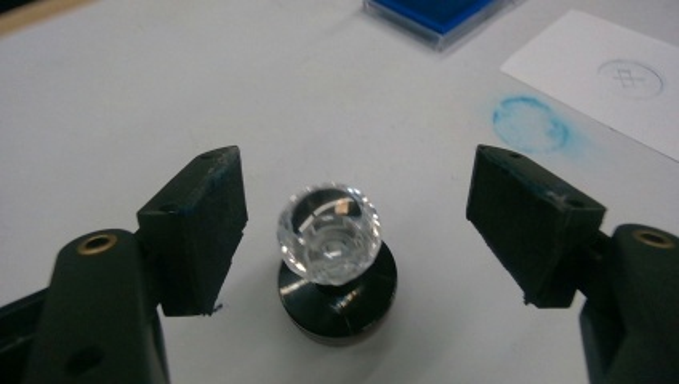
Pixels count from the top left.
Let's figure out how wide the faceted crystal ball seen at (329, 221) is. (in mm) 35 mm
